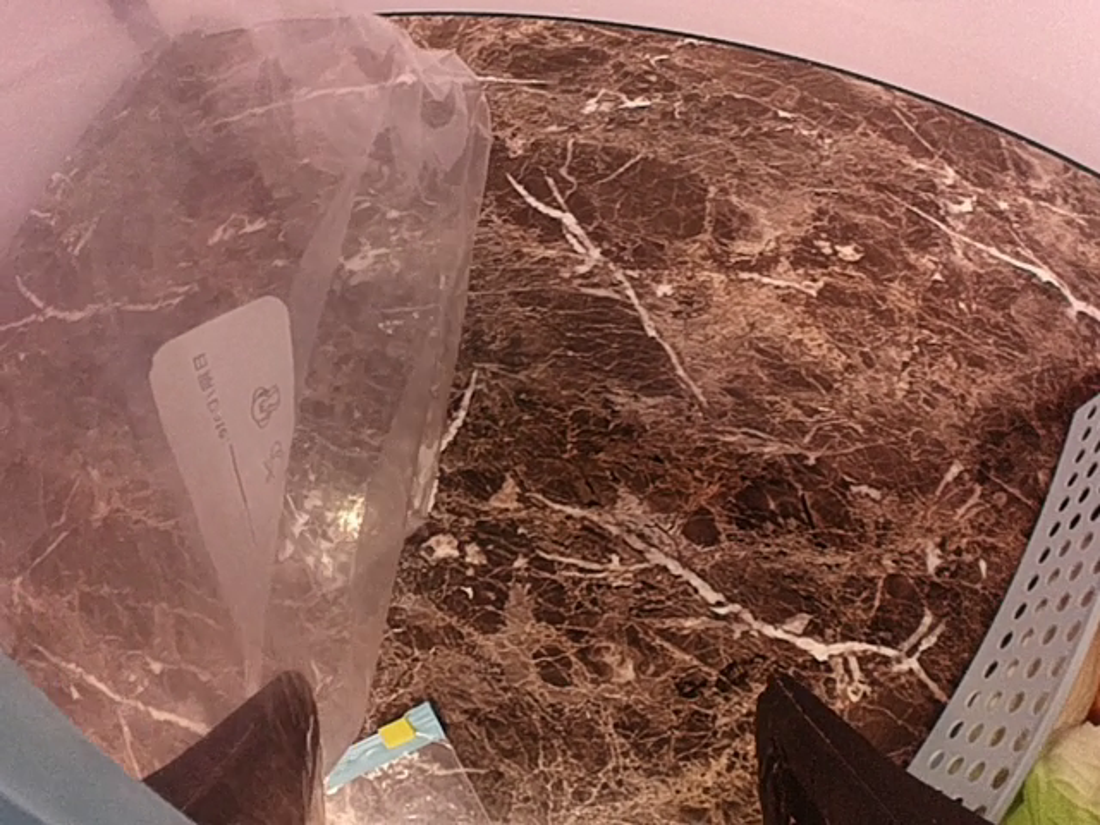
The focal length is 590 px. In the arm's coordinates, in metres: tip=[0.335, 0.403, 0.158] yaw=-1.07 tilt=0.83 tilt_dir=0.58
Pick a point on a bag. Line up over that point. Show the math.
Bag: at (243, 181)
Going straight down, the gripper lands at: (566, 669)
Error right in the picture ≈ -0.210 m
Error up in the picture ≈ 0.287 m
Picture right, in the arm's axes = (cos(yaw), sin(yaw)) = (cos(-1.07), sin(-1.07)) = (0.480, -0.877)
Picture up, in the arm's axes = (-sin(yaw), cos(yaw)) = (0.877, 0.480)
Move = error right × picture right + error up × picture up = -0.210 × (0.480, -0.877) + 0.287 × (0.877, 0.480) = (0.151, 0.322) m
Target = tip + move = (0.335, 0.403) + (0.151, 0.322) = (0.486, 0.725) m
Distance to move = √(0.151² + 0.322²) = 0.356 m
Lined up to begin with (within 0.02 m)? 0.356 ≥ 0.02, so no
